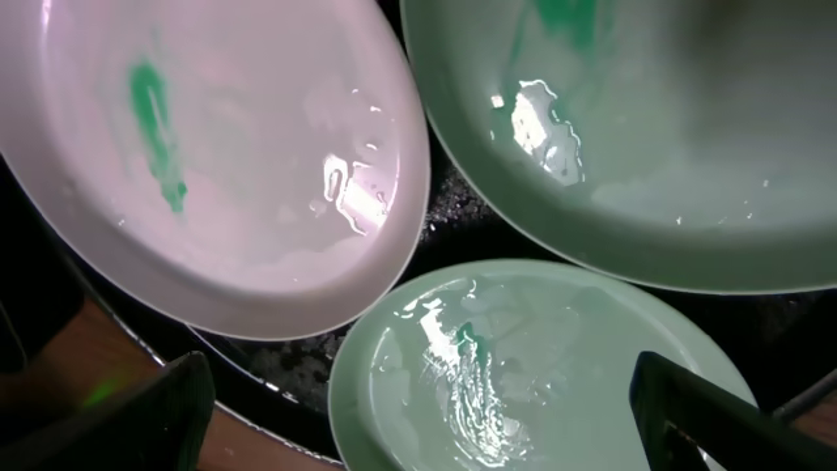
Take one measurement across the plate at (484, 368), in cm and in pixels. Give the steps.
Real span ~ 16.4 cm
Opposite edges: (334, 365), (733, 365)
Apparent span = 733 - 334 = 399 px
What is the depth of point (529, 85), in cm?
14.2
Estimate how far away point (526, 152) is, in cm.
15.3
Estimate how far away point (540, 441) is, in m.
0.215
